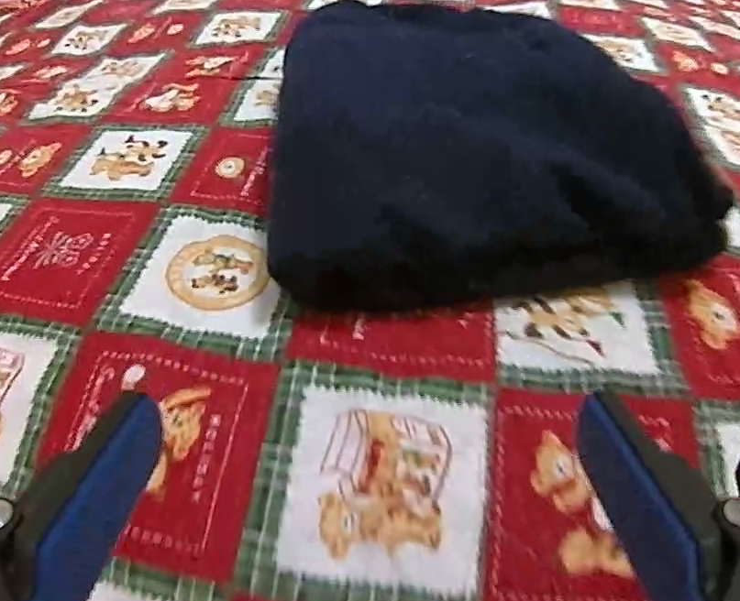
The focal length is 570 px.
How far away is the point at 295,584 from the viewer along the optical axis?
0.550 ft

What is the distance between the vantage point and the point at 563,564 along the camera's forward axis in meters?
0.17

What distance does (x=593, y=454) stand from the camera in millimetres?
104

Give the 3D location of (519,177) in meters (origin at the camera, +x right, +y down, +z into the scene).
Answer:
(0.065, -0.053, 0.234)

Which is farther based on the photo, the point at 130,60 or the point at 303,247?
the point at 130,60

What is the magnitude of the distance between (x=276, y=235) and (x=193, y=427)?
0.284ft

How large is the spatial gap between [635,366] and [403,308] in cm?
10.4

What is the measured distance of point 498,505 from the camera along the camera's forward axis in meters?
0.18

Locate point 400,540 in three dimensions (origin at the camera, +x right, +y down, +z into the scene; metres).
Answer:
(0.010, 0.080, 0.176)

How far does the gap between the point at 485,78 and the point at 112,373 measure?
0.24 meters

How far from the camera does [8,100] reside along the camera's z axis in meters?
0.41

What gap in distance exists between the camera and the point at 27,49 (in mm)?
515

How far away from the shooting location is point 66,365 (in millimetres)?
221

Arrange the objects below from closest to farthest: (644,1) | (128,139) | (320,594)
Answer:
(320,594)
(128,139)
(644,1)

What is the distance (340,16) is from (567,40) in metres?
0.16

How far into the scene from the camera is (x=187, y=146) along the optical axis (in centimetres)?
34.3

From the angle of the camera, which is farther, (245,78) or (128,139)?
(245,78)

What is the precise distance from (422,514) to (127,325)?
0.15m

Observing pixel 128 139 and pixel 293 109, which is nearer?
pixel 293 109

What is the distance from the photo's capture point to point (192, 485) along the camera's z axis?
0.19m

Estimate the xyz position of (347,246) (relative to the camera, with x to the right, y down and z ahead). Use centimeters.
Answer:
(-0.9, -2.2, 22.6)

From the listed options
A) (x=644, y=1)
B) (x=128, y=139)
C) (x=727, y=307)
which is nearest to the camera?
(x=727, y=307)

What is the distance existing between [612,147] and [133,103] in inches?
13.67
